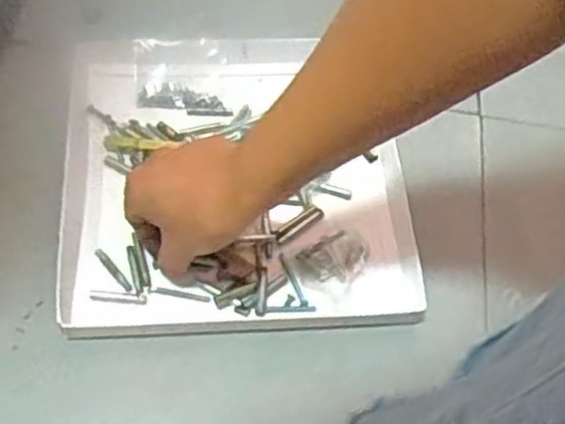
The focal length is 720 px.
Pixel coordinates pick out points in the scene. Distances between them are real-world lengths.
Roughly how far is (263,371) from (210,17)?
397 millimetres

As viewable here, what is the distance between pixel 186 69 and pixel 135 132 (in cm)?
7.4

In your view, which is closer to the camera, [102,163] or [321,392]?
[321,392]

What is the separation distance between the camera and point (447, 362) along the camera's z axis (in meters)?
0.446

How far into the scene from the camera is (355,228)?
19.07 inches

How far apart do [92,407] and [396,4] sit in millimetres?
287

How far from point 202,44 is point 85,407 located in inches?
10.81

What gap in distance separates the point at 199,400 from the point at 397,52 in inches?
9.71

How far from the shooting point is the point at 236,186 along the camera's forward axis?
0.358 metres

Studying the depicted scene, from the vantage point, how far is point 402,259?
47.4 centimetres

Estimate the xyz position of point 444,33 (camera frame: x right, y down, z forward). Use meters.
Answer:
(0.062, -0.069, 0.275)

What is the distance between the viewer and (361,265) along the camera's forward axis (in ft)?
1.547

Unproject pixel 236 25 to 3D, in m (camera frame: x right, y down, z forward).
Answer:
(-0.046, -0.187, 0.718)

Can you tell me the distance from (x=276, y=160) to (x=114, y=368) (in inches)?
7.09

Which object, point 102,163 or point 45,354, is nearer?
point 45,354

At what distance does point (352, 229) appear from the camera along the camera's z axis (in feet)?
1.589

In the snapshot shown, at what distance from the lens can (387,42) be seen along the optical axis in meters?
0.289

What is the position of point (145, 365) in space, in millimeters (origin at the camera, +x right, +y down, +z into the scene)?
(-83, 94, 437)

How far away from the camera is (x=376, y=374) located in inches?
17.48

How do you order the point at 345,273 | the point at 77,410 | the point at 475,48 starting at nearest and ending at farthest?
1. the point at 475,48
2. the point at 77,410
3. the point at 345,273

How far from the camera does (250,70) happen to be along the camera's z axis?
0.554m

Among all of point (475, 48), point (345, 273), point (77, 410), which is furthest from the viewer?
point (345, 273)

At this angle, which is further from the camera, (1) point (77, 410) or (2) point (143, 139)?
(2) point (143, 139)
